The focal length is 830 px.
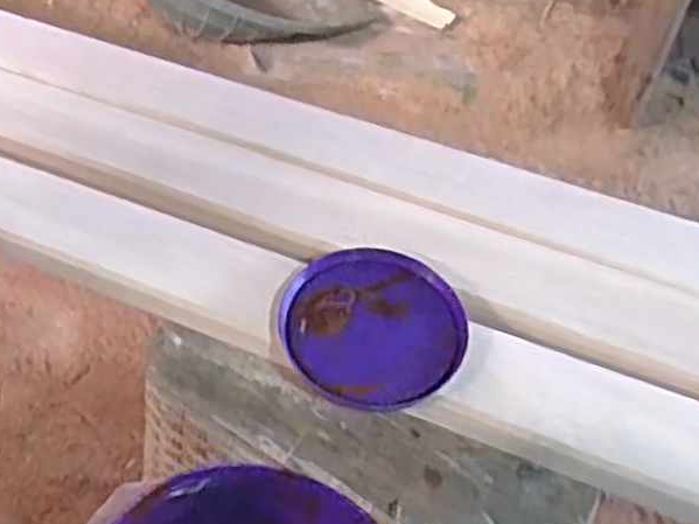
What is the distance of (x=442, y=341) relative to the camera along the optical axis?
0.52m

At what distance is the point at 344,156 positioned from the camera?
612 mm

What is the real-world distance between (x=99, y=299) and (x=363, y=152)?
58.4cm

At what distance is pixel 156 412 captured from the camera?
54.8cm

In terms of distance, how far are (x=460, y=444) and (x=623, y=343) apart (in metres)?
0.11

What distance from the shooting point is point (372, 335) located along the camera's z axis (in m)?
0.51

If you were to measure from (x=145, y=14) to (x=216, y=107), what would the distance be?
36.46 inches

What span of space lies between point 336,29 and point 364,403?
1042 millimetres

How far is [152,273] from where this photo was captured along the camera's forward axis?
0.56m

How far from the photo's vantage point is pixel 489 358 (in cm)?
51.6

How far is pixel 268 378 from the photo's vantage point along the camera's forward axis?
0.53 metres

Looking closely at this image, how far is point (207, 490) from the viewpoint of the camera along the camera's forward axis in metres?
0.30

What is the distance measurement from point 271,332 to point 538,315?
0.16 m

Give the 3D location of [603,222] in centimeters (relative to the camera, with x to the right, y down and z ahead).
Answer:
(17.1, -2.8, 60.3)

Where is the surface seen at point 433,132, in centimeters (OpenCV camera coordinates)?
(12.4, -20.1, 130.5)

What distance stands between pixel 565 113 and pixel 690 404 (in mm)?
880

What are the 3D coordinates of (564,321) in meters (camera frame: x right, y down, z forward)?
(0.128, 0.035, 0.535)

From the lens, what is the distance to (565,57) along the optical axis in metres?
1.39
